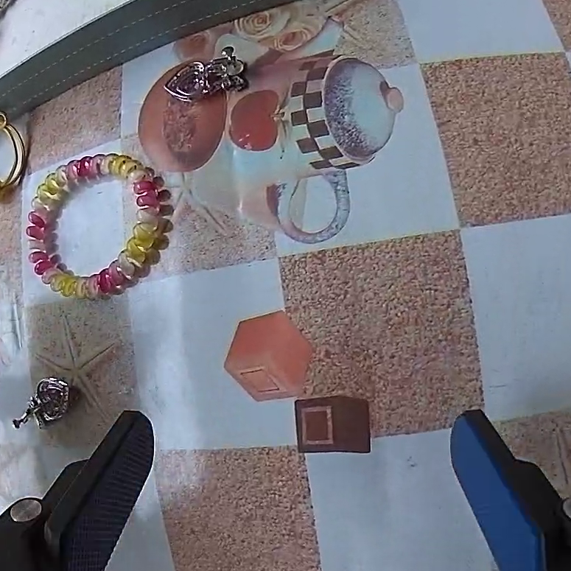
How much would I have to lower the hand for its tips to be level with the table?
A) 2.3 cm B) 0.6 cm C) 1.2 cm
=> A)
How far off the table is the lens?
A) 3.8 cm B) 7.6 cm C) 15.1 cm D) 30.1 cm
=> C)
